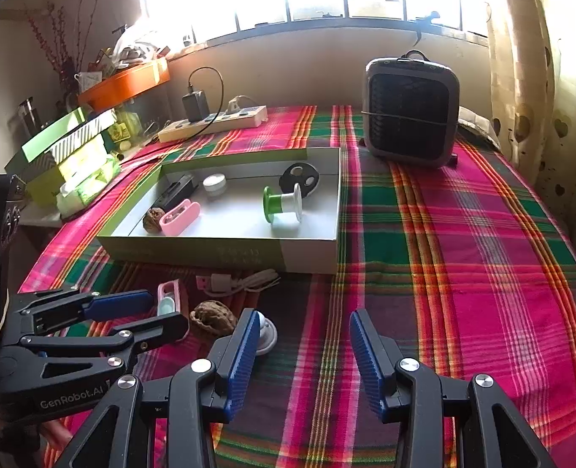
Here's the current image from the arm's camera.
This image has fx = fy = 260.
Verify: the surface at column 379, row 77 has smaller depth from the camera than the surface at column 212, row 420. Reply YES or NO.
NO
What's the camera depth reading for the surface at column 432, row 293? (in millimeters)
161mm
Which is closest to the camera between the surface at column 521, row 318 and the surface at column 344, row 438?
the surface at column 344, row 438
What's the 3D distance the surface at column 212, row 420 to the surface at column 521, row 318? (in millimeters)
206mm
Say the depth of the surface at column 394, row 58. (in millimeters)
230mm
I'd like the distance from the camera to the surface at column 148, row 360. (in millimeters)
153mm
